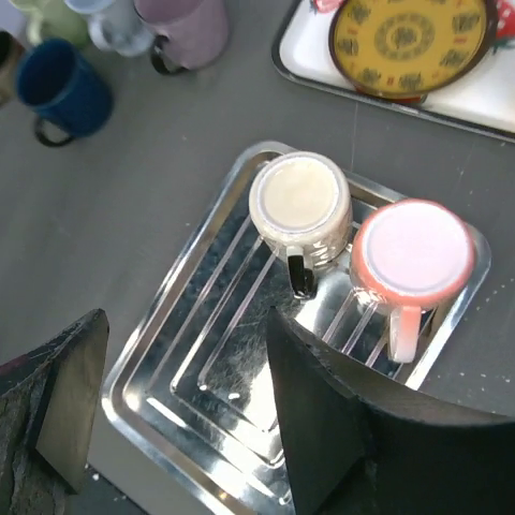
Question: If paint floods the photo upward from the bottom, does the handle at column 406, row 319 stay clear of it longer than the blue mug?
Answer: No.

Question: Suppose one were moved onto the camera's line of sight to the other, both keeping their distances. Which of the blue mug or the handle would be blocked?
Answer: The blue mug.

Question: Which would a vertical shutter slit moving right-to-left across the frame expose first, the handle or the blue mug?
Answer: The handle.

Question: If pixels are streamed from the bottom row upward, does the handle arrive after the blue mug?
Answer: No.

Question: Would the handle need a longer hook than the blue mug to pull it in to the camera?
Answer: No.

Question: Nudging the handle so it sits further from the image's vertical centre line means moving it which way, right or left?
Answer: Right.

